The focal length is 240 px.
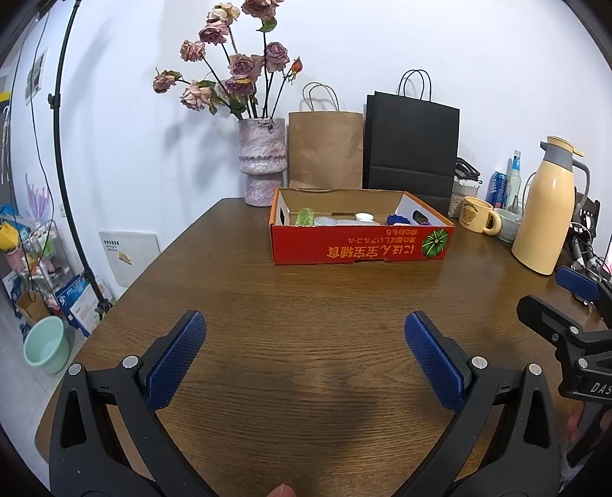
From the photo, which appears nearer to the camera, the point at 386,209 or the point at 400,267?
the point at 400,267

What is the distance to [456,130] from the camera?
47.3 centimetres

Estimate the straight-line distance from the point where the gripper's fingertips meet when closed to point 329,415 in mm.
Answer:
119

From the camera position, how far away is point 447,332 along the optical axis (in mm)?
237

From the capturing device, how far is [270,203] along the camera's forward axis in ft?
2.03

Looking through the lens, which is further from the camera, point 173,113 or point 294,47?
point 173,113

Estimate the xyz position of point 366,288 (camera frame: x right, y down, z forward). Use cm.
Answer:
(8.7, 6.5, 32.1)

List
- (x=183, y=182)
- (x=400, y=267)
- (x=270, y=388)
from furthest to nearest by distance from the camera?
(x=183, y=182)
(x=400, y=267)
(x=270, y=388)

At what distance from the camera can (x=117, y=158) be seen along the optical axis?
66.9 centimetres

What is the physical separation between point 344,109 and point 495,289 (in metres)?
0.58

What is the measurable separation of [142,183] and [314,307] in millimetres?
815

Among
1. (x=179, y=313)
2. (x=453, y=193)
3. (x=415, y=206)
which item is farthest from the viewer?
(x=453, y=193)

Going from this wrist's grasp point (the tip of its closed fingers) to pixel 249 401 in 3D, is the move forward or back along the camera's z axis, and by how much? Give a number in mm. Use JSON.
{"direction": "forward", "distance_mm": 41}

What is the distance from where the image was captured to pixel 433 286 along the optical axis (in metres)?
0.32

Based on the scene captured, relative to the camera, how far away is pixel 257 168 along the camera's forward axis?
55.5cm

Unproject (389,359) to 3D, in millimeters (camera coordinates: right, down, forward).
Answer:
(89, 121, 213)

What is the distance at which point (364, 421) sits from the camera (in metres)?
0.15

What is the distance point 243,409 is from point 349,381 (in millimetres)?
101

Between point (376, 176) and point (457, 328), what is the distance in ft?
1.39

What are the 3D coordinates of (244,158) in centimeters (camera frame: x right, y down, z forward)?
(-14.9, -21.3, 55.3)

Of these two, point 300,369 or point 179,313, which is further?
point 179,313

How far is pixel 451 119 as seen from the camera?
0.46 metres

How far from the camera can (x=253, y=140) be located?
0.53m

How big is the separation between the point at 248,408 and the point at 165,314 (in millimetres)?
170

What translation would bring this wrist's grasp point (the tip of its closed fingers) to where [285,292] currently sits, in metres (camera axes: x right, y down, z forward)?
(-0.025, 0.032, 0.182)

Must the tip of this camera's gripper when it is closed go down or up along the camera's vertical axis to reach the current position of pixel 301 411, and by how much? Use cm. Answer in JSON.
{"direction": "down", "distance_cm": 11.0}

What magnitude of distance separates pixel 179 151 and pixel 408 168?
699 millimetres
